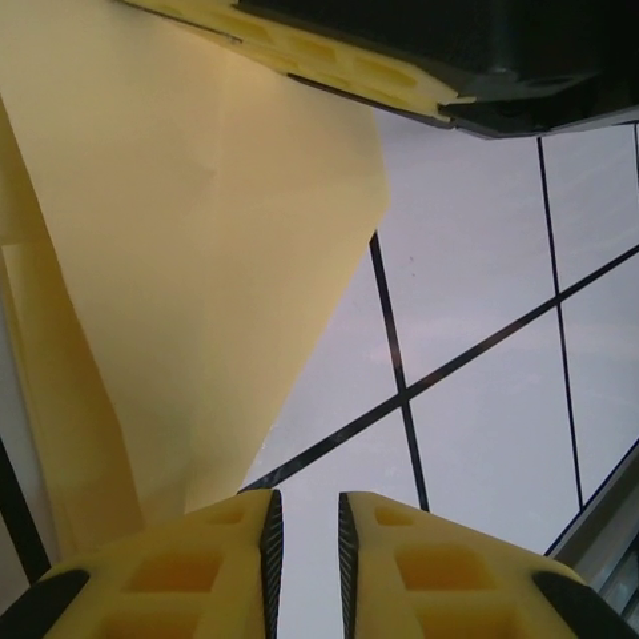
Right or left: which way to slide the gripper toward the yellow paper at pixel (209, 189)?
left
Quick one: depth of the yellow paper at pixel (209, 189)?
11.1 cm
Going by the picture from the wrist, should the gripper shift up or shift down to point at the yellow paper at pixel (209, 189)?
up
